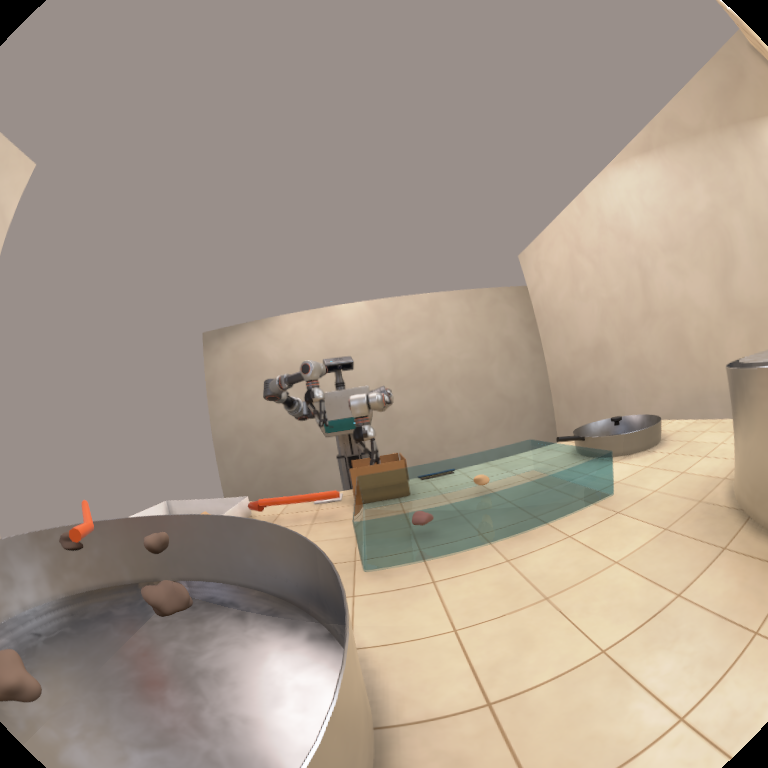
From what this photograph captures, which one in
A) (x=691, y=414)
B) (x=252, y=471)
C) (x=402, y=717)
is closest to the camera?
(x=402, y=717)

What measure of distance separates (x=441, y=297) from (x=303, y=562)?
9.901 feet

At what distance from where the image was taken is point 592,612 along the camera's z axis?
0.291m

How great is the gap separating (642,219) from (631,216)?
0.326 feet

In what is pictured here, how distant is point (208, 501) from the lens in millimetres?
1123

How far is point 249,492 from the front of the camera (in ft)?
9.186

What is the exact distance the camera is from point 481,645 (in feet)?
1.010

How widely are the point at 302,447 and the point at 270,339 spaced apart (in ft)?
3.695

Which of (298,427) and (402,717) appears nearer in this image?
(402,717)

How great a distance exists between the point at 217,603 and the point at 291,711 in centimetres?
34.8

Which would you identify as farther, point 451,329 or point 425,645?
point 451,329

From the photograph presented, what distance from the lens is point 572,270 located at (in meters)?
2.129

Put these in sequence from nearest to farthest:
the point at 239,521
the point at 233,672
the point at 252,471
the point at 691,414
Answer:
the point at 233,672, the point at 239,521, the point at 691,414, the point at 252,471

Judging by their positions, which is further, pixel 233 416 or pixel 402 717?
pixel 233 416

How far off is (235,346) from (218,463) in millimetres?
1229

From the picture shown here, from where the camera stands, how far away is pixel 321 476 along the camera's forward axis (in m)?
2.868

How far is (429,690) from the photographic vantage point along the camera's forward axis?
0.241 meters

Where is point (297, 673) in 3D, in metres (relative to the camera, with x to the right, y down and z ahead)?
(-0.121, 0.404, 0.283)

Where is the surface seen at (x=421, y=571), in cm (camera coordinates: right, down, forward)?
(7.9, 39.7, 56.7)

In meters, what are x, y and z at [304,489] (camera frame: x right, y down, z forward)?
(-0.782, 1.038, 2.845)

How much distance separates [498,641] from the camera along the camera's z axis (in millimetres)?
306

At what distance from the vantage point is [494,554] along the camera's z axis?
569mm

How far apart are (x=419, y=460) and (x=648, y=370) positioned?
7.138 feet
